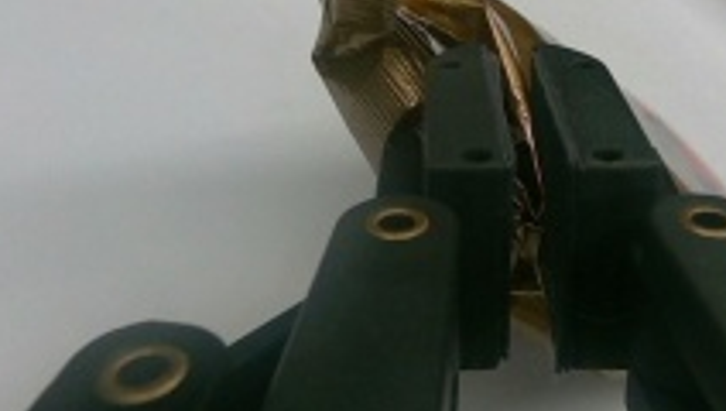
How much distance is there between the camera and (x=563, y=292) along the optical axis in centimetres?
8.6

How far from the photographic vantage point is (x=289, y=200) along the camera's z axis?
21.5 centimetres

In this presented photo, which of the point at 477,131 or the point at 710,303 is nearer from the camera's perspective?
the point at 710,303

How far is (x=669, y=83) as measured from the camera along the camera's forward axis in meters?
0.29

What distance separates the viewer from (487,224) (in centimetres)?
8.3

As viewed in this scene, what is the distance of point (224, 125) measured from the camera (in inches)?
9.05

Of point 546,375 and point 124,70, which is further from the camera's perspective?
point 124,70

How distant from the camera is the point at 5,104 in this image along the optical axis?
0.720ft

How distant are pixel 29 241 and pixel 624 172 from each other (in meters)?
0.16

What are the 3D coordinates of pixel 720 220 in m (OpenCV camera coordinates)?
(0.037, 0.002, 0.073)

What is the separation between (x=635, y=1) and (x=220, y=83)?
8.02 inches

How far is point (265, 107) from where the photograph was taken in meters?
0.24

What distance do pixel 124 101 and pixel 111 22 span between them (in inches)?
1.52

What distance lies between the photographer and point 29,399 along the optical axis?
0.17 meters

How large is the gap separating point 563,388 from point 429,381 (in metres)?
0.14

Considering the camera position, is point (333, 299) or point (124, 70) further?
point (124, 70)

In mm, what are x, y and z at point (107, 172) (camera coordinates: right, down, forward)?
(-67, -9, 210)

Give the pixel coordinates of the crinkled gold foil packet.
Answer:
(398, 18)
